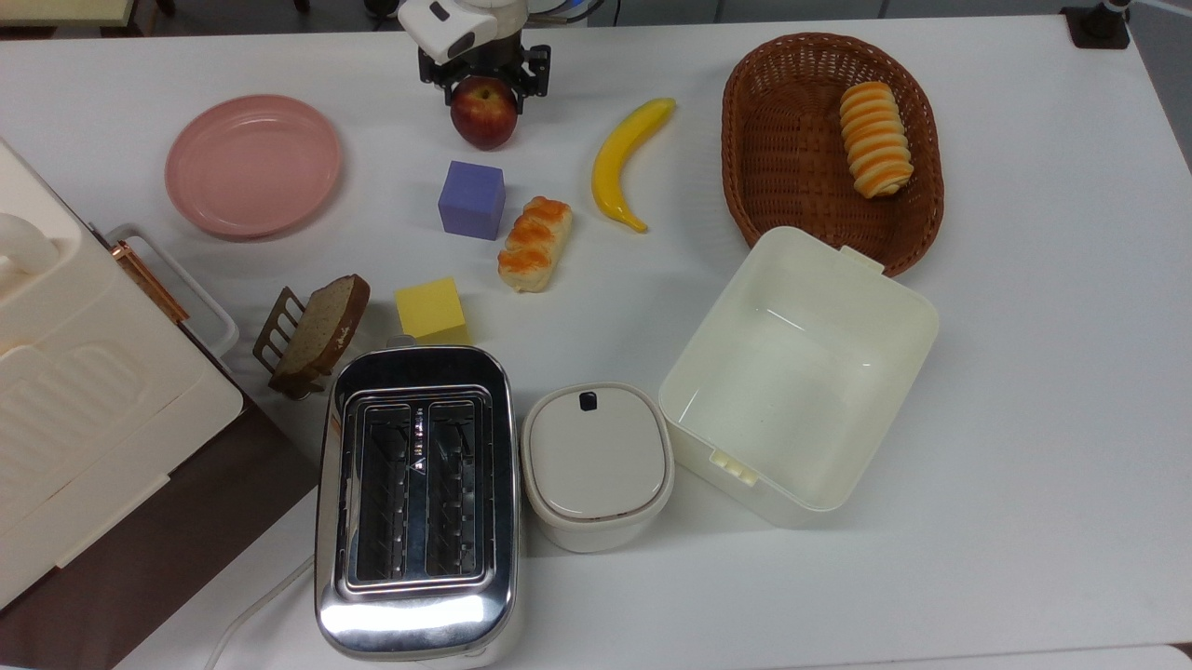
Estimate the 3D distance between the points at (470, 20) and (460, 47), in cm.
3.0
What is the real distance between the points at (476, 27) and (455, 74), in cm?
13.8
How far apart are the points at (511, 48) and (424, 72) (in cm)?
12.0
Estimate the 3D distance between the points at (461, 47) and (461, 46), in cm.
0.2
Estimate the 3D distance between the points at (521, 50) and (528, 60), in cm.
1.2
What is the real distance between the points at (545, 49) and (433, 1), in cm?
15.8
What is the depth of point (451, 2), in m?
0.78
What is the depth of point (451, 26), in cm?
78.1
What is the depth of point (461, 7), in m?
0.78
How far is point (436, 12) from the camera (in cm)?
78.4
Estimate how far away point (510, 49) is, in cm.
86.2
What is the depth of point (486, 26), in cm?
79.3
